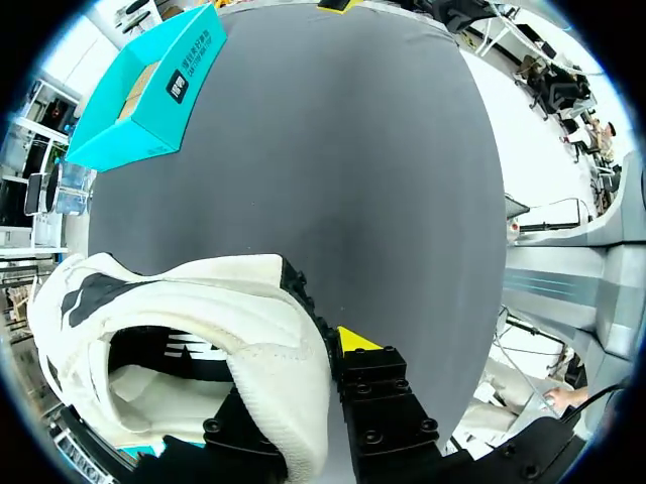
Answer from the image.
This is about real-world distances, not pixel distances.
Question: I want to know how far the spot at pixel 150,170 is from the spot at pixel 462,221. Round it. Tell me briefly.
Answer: Close to 59cm.

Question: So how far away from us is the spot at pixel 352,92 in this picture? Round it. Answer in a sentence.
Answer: The depth is 31cm.

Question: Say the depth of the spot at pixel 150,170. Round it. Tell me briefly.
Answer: Somewhere near 30cm.

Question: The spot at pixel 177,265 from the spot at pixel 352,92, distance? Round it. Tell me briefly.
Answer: 44cm or so.

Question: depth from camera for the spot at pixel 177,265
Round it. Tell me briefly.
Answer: About 30cm.

